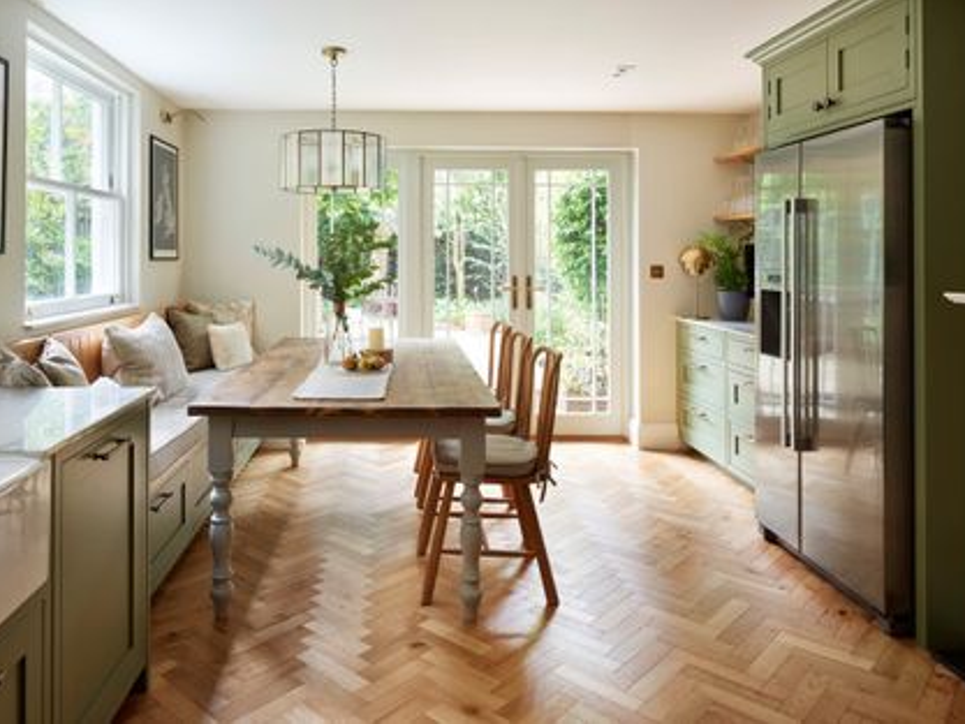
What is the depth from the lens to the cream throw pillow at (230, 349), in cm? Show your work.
Edges: (230, 322), (230, 370)
Real size across the view: about 28.8 cm
Size in pixels = 370 - 322 = 48 px
Focal length: about 740 px
Depth = focal length * real size / size in pixels = 740 * 28.8 / 48 = 444.0 cm
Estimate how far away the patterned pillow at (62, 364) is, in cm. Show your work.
Edges: (47, 337), (86, 385)
Real size across the view: about 23.6 cm
Size in pixels = sqrt((86 - 47)^2 + (385 - 337)^2) = 62 px
Depth = focal length * real size / size in pixels = 740 * 23.6 / 62 = 281.7 cm
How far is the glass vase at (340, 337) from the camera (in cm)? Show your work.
Edges: (344, 304), (336, 365)
Real size across the view: about 26.3 cm
Size in pixels = sqrt((344 - 336)^2 + (365 - 304)^2) = 62 px
Depth = focal length * real size / size in pixels = 740 * 26.3 / 62 = 313.9 cm
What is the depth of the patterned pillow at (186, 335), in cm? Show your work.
Edges: (180, 306), (207, 369)
Real size across the view: about 40.7 cm
Size in pixels = sqrt((207 - 180)^2 + (369 - 306)^2) = 69 px
Depth = focal length * real size / size in pixels = 740 * 40.7 / 69 = 436.5 cm
